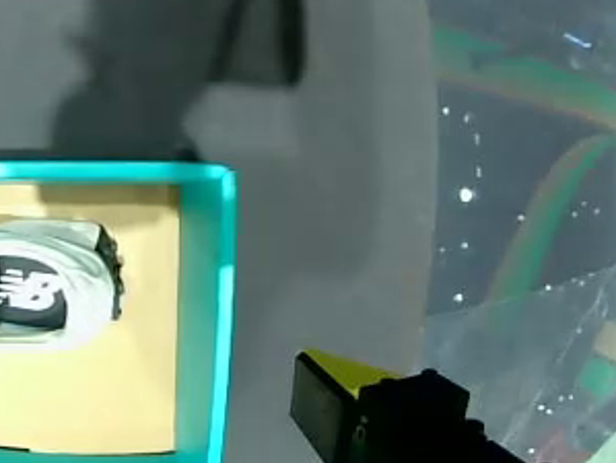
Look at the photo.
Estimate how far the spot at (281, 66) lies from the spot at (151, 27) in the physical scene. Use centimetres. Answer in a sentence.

The spot at (151, 27) and the spot at (281, 66) sit about 12.3 centimetres from each other.

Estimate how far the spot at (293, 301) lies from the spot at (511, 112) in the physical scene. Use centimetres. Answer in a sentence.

The spot at (511, 112) and the spot at (293, 301) sit about 155.3 centimetres from each other.

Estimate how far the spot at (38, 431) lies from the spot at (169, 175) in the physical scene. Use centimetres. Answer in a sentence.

The spot at (169, 175) and the spot at (38, 431) sit about 30.4 centimetres from each other.

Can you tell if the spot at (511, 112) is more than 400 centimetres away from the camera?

no

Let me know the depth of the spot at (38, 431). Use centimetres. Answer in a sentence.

The camera sees the spot at (38, 431) at a depth of 32.8 centimetres.

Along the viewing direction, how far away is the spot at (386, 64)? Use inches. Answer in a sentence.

The spot at (386, 64) is at a depth of 17.0 inches.

